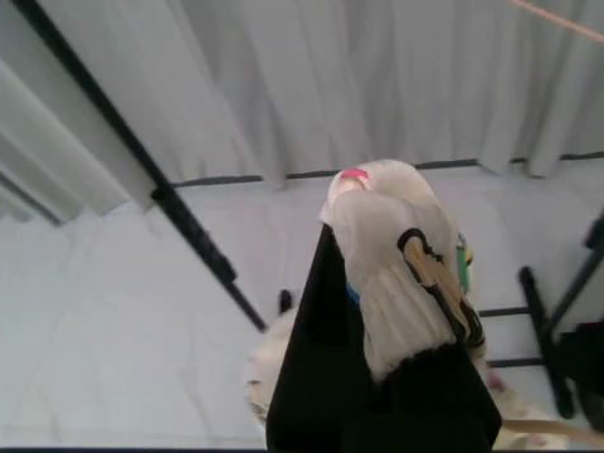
Operator: Tell me the distance from the camera to the spot at (152, 256).
A) 3.1 feet
B) 5.0 feet
Robot: B
Operator: The spot at (147, 87) is how far from the camera?
A) 1.1 feet
B) 2.2 feet
C) 4.4 feet
D) 8.9 feet
Robot: C
Operator: Is the spot at (161, 434) more distant from the camera than 5 feet?
A) Yes
B) No
Robot: B
